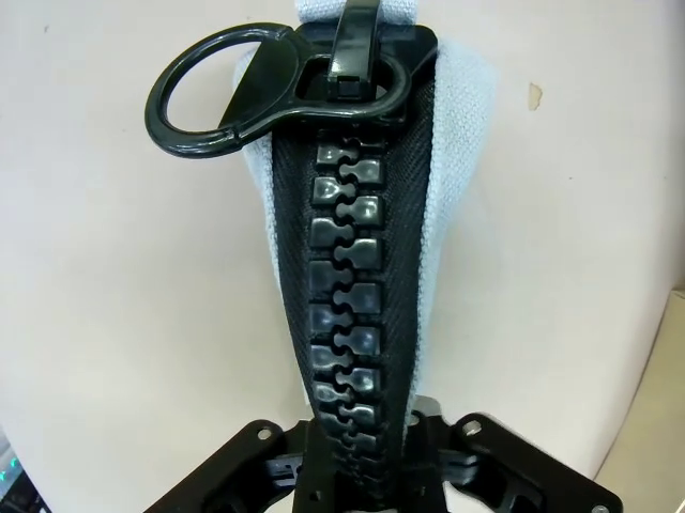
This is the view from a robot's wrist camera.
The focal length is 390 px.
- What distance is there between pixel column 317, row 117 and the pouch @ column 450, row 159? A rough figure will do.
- Approx. 3 cm.
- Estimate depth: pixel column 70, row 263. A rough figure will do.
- Approx. 18 cm.
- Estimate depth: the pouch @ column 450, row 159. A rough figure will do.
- Approx. 8 cm.
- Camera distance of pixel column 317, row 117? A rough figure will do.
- Approx. 7 cm.
